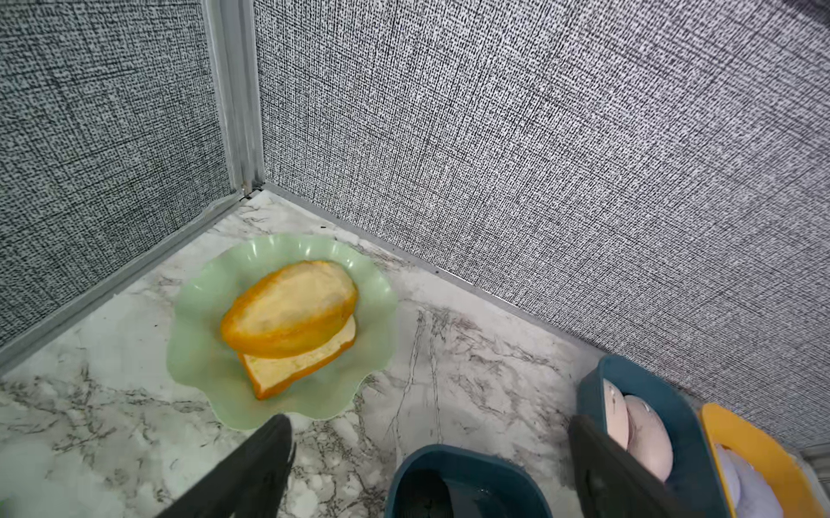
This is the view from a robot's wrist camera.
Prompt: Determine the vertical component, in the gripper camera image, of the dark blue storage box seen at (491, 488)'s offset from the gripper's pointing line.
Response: down by 10.0 in

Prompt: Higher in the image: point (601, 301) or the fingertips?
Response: point (601, 301)

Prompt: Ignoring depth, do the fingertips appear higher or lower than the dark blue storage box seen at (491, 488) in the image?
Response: higher

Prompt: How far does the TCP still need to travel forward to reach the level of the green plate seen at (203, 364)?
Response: 5.7 in

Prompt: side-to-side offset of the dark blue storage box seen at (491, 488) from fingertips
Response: right by 2.9 in

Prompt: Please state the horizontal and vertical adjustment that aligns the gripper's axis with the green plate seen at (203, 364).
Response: left by 8.2 in; down by 4.6 in

